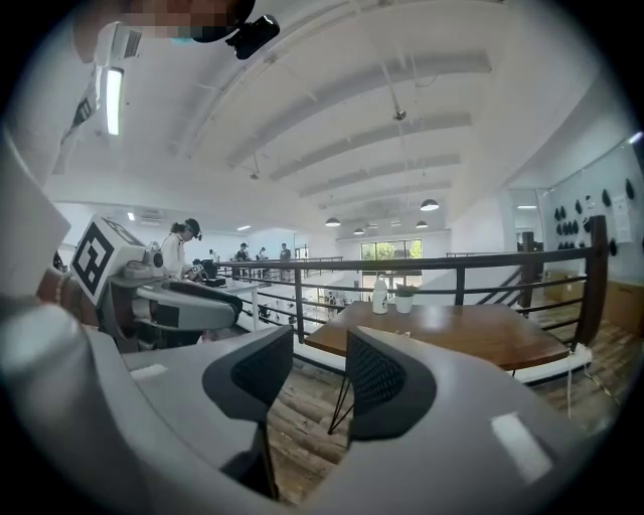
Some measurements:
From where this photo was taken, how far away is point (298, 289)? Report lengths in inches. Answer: 61.1
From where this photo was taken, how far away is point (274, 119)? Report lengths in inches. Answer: 88.8
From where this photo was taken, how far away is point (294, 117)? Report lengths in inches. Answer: 87.6
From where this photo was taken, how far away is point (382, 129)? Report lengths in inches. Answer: 104.9
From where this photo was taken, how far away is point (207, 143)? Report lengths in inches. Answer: 93.0
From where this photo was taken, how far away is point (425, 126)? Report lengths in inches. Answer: 87.1
